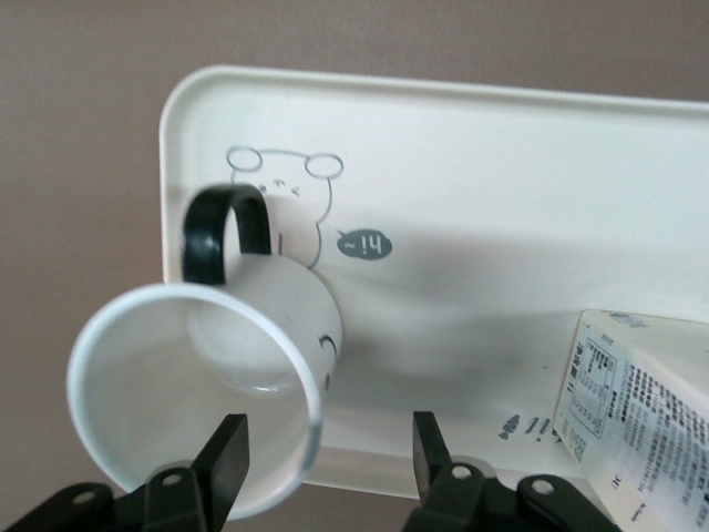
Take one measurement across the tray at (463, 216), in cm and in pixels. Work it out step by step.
Physical span ~ 21.9 cm
Edges: (413, 495), (445, 83)
Span in pixels = sqrt((445 - 413)**2 + (495 - 83)**2) = 413 px
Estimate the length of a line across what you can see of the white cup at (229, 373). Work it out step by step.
Physical span ~ 8.5 cm
Edges: (133, 291), (317, 449)
Span in pixels = sqrt((317 - 133)**2 + (449 - 291)**2) = 243 px
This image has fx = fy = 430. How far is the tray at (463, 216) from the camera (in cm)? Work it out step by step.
Distance = focal length * physical span / span in pixels = 430 * 21.9 / 413 = 22.8 cm
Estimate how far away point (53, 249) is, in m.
0.24
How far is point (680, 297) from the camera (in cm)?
21.1
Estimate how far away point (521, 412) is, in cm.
23.1
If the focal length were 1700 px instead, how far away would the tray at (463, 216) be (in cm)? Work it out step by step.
Distance = focal length * physical span / span in pixels = 1700 * 21.9 / 413 = 90.1 cm
